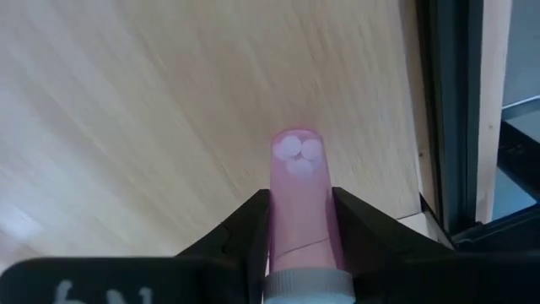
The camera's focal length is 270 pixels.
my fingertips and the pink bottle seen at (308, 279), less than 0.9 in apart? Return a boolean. false
